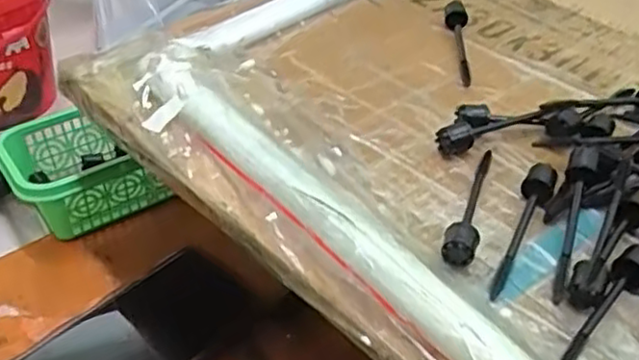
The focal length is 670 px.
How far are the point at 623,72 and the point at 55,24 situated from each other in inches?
21.99

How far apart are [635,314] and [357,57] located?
0.228 metres

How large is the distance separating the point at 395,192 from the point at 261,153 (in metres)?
0.069

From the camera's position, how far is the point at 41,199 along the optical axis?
1.453 feet

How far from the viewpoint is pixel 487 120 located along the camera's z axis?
0.363 meters

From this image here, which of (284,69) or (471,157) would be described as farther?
(284,69)

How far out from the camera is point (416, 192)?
1.100 ft

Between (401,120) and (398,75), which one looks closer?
(401,120)

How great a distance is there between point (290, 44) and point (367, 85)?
0.207 feet

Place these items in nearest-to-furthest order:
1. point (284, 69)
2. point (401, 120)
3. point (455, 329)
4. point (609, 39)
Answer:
point (455, 329)
point (401, 120)
point (284, 69)
point (609, 39)

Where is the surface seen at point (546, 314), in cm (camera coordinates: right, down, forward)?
(9.5, 5.6, 28.3)

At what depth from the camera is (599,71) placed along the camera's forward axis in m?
0.435

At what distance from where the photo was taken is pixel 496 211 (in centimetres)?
33.0

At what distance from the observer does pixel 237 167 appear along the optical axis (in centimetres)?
33.2

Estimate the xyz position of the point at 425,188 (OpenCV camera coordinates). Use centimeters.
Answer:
(5.3, 0.4, 33.9)

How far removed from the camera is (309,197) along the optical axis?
30.4 cm

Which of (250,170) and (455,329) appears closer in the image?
(455,329)

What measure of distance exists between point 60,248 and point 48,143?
3.43 inches

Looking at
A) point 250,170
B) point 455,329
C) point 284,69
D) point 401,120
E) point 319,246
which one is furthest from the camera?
point 284,69

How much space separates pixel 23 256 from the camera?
47.1 centimetres

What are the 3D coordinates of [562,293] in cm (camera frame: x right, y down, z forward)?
(10.4, 4.8, 28.8)

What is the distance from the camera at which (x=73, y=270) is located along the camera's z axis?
1.506ft

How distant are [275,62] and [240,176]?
119 mm
